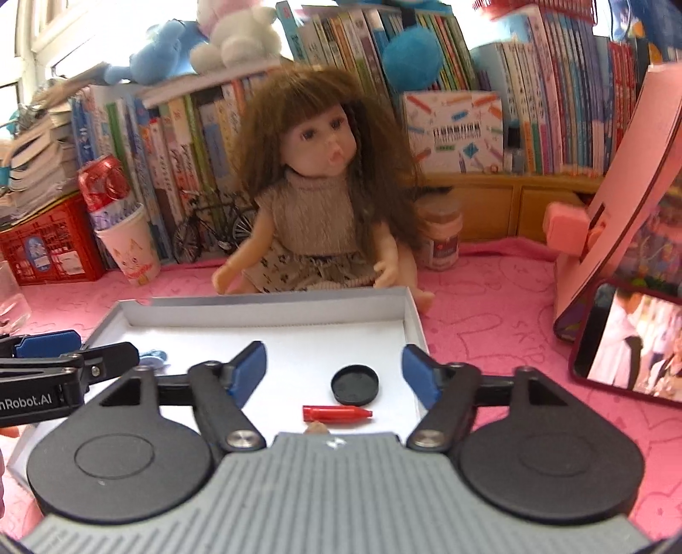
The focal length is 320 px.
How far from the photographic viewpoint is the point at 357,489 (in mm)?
43

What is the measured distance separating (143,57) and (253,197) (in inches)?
12.32

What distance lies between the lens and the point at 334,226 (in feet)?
0.986

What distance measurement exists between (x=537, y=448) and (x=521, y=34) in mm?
433

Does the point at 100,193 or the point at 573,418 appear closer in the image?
the point at 573,418

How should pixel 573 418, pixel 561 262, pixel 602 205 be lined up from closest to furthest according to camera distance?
pixel 573 418, pixel 602 205, pixel 561 262

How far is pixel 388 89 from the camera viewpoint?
12.90 inches

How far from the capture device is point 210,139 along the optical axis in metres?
0.386

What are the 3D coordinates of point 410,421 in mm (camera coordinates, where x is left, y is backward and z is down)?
(-47, -187, 97)

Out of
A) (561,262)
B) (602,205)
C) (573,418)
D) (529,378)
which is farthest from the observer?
(561,262)

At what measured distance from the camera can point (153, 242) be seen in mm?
419

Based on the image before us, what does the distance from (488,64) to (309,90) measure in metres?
0.250

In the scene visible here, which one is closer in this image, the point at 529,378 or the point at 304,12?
the point at 529,378

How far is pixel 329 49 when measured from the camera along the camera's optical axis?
13.16 inches

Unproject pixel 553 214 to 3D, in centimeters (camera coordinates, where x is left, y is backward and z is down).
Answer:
(-18.5, -22.4, -4.9)

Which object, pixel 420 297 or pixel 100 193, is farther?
pixel 100 193

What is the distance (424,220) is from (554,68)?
0.282 metres

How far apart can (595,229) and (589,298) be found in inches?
2.66

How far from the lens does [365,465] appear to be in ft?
0.160

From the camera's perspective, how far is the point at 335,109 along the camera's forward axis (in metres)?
0.245

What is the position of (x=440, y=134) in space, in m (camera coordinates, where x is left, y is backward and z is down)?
(-0.117, -0.324, -0.157)

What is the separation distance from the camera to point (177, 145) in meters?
0.375

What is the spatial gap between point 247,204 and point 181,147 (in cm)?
12.9
